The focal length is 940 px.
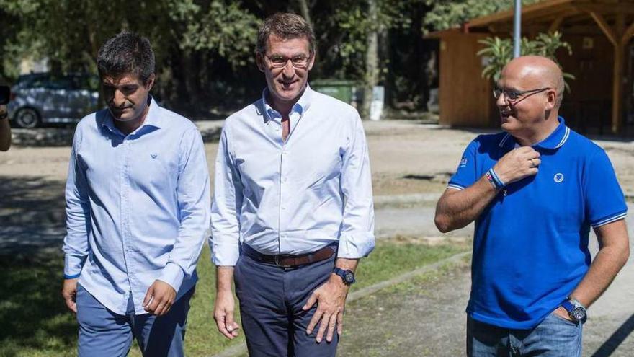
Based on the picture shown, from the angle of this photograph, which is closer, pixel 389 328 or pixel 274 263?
pixel 274 263

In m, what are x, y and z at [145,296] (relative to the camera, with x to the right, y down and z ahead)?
(-0.64, 0.44, 3.53)

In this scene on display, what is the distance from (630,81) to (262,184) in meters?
26.6

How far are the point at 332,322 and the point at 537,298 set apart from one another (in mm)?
782

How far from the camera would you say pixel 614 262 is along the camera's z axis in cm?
315

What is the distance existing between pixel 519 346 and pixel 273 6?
30661mm

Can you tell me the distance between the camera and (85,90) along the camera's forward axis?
1059 inches

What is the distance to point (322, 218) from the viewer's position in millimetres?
3559

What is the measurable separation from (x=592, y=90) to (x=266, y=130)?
1054 inches

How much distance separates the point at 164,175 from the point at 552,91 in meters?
1.46

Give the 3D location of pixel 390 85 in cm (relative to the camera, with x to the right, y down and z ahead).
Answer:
(303, -381, 3856)

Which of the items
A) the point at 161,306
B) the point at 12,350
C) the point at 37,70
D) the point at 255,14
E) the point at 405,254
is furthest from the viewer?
the point at 37,70

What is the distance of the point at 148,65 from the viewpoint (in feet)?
11.7

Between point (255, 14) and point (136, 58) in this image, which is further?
point (255, 14)

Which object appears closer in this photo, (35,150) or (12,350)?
(12,350)

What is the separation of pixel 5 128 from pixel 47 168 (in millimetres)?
13644

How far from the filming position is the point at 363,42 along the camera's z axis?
3269 cm

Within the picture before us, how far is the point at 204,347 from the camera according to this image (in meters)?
6.06

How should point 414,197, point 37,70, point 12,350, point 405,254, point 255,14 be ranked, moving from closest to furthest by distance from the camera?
point 12,350 → point 405,254 → point 414,197 → point 255,14 → point 37,70

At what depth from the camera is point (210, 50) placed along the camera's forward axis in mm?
38656

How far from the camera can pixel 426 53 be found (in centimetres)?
4091

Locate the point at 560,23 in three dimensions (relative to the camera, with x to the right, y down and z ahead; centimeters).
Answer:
(670, -426, 2588)

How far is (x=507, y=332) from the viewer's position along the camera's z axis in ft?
10.7
